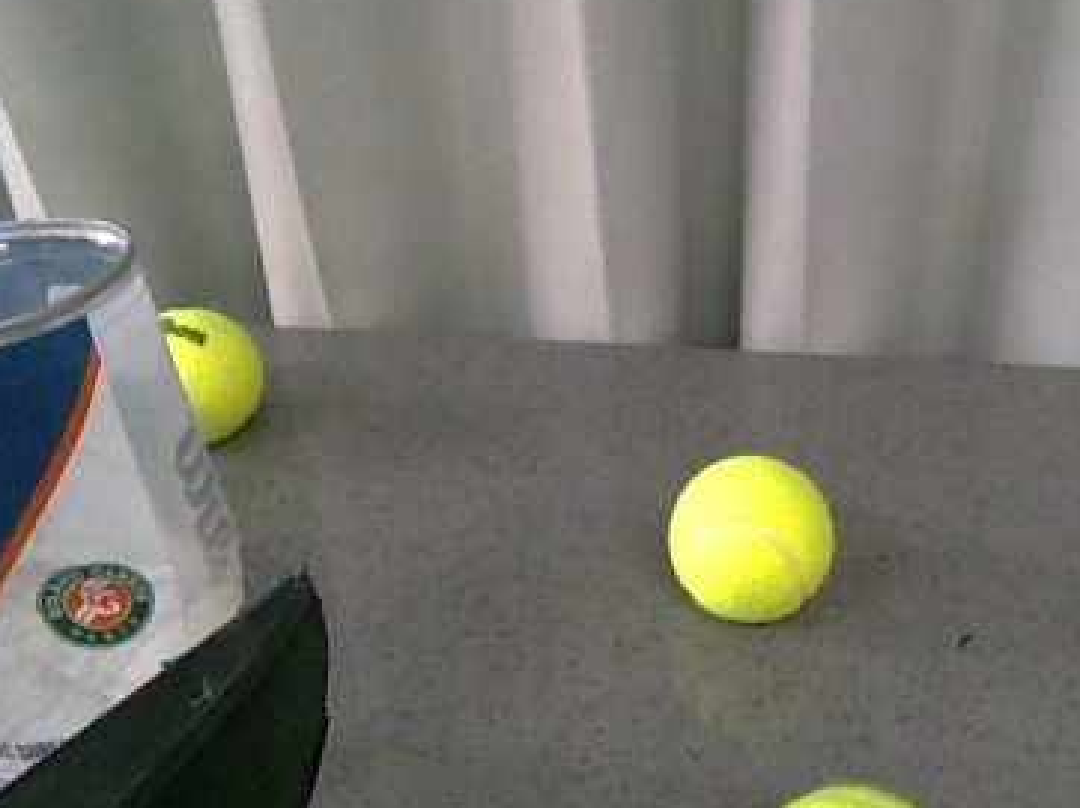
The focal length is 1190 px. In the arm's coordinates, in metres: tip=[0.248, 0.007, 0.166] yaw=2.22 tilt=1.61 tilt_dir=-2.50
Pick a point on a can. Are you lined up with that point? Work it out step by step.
Can: pixel (16, 487)
Where the gripper would land if lowered straight down: below the picture
Offset right in the picture: about -0.185 m
Offset up in the picture: about 0.171 m
Picture right, in the arm's axes = (cos(yaw), sin(yaw)) = (cos(2.22), sin(2.22)) = (-0.605, 0.797)
Picture up, in the arm's axes = (-sin(yaw), cos(yaw)) = (-0.797, -0.605)
Move = offset right * picture right + offset up * picture up = -0.185 * (-0.605, 0.797) + 0.171 * (-0.797, -0.605) = (-0.024, -0.251) m
Target = tip + move = (0.248, 0.007) + (-0.024, -0.251) = (0.224, -0.244) m
Distance to move = sqrt((-0.024)^2 + (-0.251)^2) = 0.252 m
Lined up (within 0.02 m)? 0.252 >= 0.02, so no
